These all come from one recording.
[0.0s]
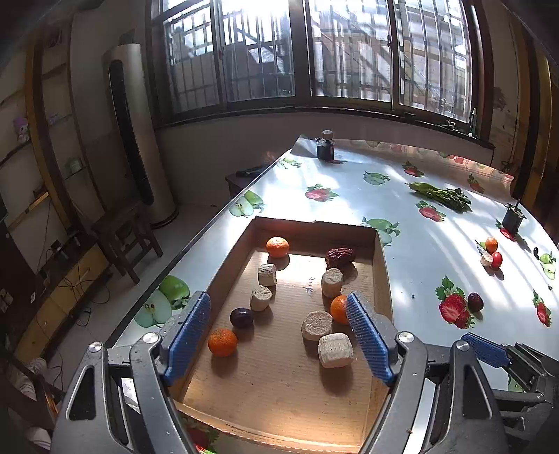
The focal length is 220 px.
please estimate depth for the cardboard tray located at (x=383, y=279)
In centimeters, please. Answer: It's about 24.3 cm away.
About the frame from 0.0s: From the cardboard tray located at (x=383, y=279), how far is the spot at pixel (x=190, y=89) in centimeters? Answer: The distance is about 210.8 cm.
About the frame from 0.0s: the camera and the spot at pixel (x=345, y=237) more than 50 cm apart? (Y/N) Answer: N.
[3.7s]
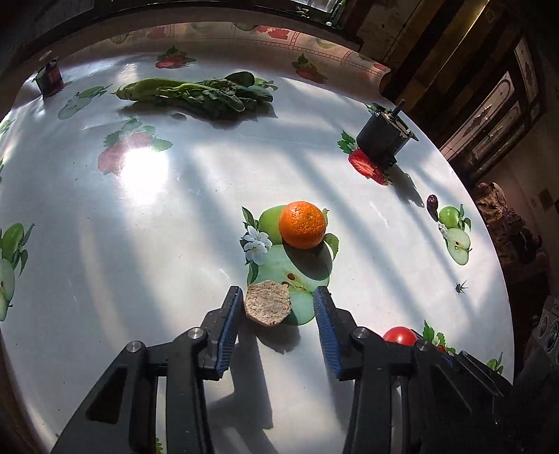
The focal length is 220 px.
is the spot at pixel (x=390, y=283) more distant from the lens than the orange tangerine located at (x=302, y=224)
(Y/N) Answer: Y.
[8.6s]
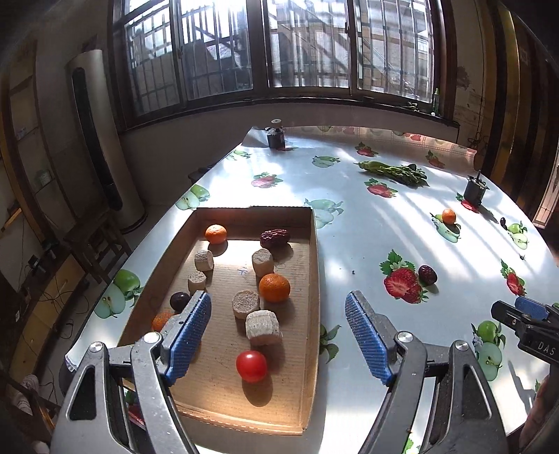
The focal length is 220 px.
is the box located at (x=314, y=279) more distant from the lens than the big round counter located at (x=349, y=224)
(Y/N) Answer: N.
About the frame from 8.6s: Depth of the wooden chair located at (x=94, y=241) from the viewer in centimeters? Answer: Maybe 132.3 cm.
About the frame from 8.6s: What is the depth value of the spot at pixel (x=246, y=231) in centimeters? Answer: Looks like 34.8 cm.
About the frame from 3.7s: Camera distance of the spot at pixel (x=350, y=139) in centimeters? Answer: Close to 25.7 cm.
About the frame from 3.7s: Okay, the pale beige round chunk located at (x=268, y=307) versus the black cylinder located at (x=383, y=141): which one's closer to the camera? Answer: The pale beige round chunk, it seems.
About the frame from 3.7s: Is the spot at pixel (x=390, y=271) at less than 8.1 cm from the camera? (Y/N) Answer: N.
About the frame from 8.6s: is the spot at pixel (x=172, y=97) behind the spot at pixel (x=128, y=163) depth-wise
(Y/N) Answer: N.
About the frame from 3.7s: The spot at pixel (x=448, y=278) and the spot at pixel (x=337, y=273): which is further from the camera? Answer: The spot at pixel (x=448, y=278), I'd say.
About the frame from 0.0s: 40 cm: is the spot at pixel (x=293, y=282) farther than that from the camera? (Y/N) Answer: N.
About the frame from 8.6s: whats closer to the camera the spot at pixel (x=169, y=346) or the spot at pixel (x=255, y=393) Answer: The spot at pixel (x=169, y=346) is nearer.
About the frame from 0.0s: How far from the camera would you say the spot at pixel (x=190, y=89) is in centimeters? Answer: Its depth is about 151.5 cm.
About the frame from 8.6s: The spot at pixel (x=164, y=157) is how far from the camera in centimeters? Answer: Somewhere near 152.5 cm.
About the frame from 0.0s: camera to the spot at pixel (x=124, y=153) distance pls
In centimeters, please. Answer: Somewhere near 135.7 cm.
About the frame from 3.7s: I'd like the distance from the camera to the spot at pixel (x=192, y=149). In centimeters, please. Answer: The camera is 16.9 cm from the spot at pixel (x=192, y=149).
